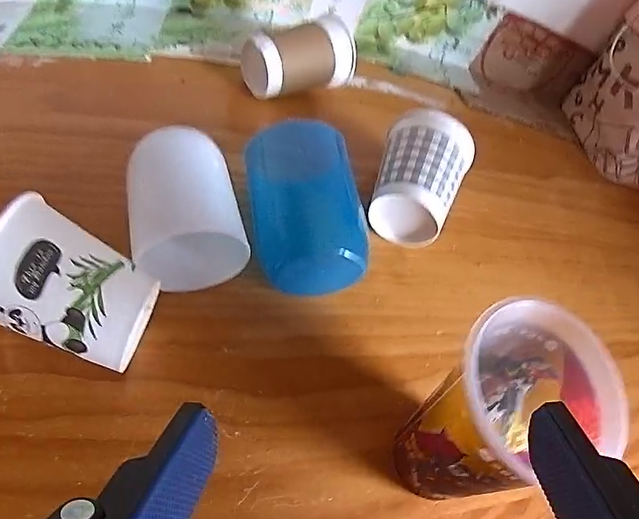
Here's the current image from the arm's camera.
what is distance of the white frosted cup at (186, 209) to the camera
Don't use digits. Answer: Twenty-five centimetres.
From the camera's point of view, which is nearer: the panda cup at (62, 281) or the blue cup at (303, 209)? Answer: The panda cup.
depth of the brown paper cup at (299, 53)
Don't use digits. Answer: Thirty-eight centimetres.
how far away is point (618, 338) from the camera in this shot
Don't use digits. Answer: Thirty-eight centimetres.
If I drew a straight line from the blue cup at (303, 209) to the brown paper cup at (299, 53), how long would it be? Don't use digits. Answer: Seventeen centimetres.
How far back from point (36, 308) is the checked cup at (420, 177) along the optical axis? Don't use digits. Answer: Thirteen centimetres.
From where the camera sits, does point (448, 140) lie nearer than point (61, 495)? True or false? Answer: False.
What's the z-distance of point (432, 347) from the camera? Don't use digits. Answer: Thirty-two centimetres.
